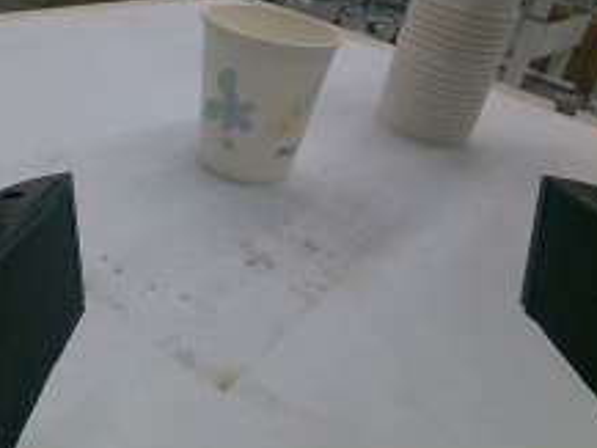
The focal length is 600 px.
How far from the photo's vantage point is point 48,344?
8.7cm

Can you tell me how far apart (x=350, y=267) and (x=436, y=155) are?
0.168 m

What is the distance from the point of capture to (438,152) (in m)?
0.422

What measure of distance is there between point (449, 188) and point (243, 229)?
0.153 meters

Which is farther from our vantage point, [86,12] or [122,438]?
[86,12]

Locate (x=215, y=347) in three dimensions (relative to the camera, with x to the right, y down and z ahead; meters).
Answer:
(-0.030, 0.044, 0.215)

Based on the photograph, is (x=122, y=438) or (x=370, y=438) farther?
(x=370, y=438)

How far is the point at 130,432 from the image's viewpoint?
0.178m

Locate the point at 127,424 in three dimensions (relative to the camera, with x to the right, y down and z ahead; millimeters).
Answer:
(-52, 61, 180)

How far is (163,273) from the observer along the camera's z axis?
0.243 meters

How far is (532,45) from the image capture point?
8.653 feet

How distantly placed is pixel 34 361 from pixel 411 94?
0.370m

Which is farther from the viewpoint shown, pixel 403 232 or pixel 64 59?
pixel 64 59

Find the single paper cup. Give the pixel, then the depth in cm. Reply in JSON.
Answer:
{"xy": [262, 92], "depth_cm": 28.7}

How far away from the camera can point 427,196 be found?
35.9 centimetres

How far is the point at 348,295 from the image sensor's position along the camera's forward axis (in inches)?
10.22

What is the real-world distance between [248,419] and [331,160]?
0.685 ft

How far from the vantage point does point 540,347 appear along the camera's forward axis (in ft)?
0.854
